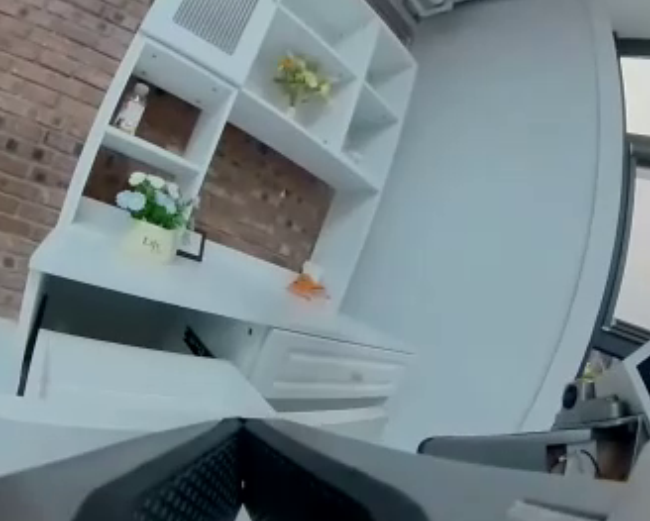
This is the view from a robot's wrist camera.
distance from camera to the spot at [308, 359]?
Close to 60.1 cm.
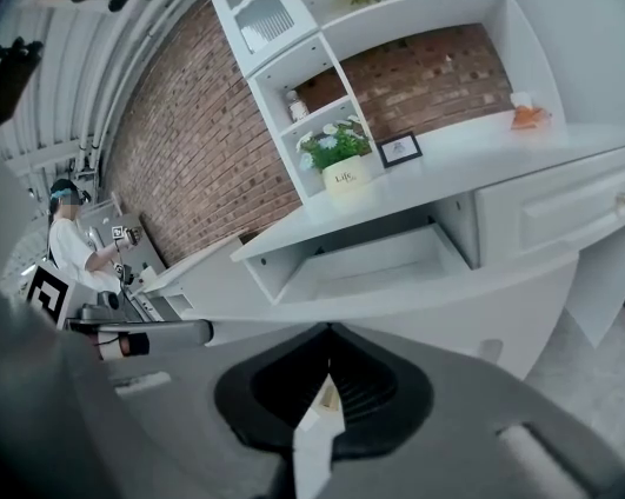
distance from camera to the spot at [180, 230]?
Close to 144.9 cm.
